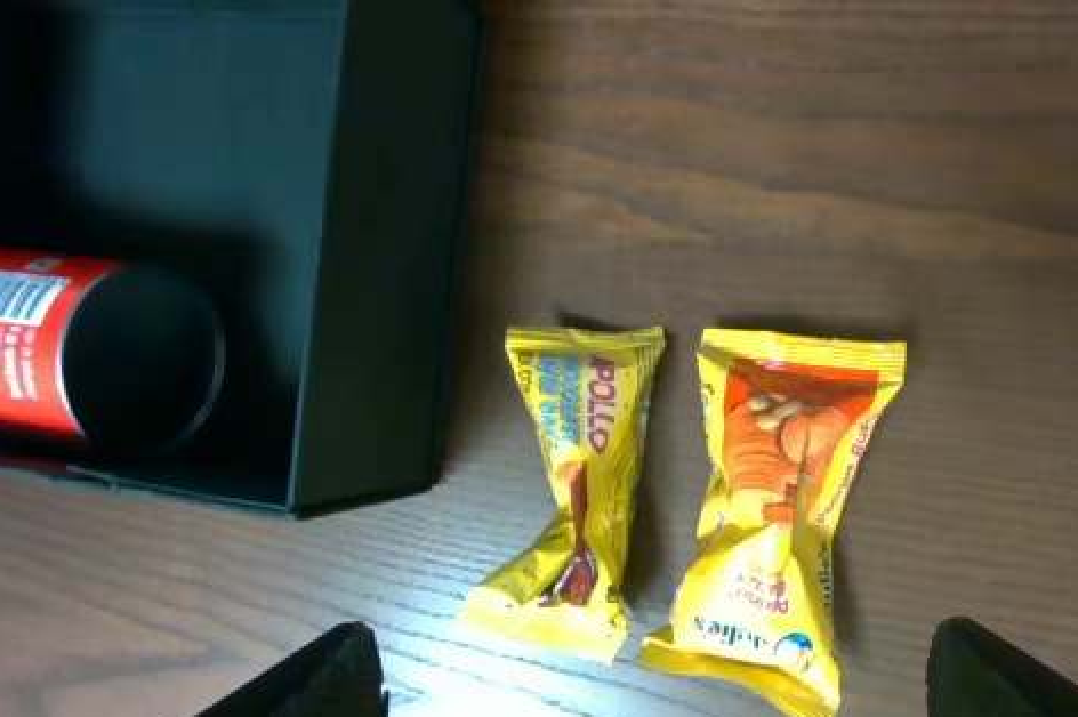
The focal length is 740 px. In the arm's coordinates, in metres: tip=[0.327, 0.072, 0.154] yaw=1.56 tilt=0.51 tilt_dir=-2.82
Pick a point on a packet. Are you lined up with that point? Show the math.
Packet: pixel (795, 389)
Spot straight below the gripper: (724, 545)
Offset right in the image ≈ 0.021 m
Offset up in the image ≈ 0.048 m
Image right, in the arm's axes = (cos(yaw), sin(yaw)) = (cos(1.56), sin(1.56)) = (0.011, 1.000)
Image up, in the arm's axes = (-sin(yaw), cos(yaw)) = (-1.000, 0.011)
Move = offset right * image right + offset up * image up = 0.021 * (0.011, 1.000) + 0.048 * (-1.000, 0.011) = (-0.048, 0.022) m
Target = tip + move = (0.327, 0.072) + (-0.048, 0.022) = (0.279, 0.094) m
Distance to move = sqrt((-0.048)^2 + 0.022^2) = 0.053 m
Lined up (within 0.02 m)? 0.053 >= 0.02, so no
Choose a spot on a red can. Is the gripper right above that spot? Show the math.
Red can: pixel (69, 341)
Spot straight below the gripper: (724, 545)
Offset right in the image ≈ -0.200 m
Offset up in the image ≈ 0.062 m
Image right, in the arm's axes = (cos(yaw), sin(yaw)) = (cos(1.56), sin(1.56)) = (0.011, 1.000)
Image up, in the arm's axes = (-sin(yaw), cos(yaw)) = (-1.000, 0.011)
Move = offset right * image right + offset up * image up = -0.200 * (0.011, 1.000) + 0.062 * (-1.000, 0.011) = (-0.064, -0.199) m
Target = tip + move = (0.327, 0.072) + (-0.064, -0.199) = (0.263, -0.127) m
Distance to move = sqrt((-0.064)^2 + (-0.199)^2) = 0.209 m
Lined up (within 0.02 m)? 0.209 >= 0.02, so no
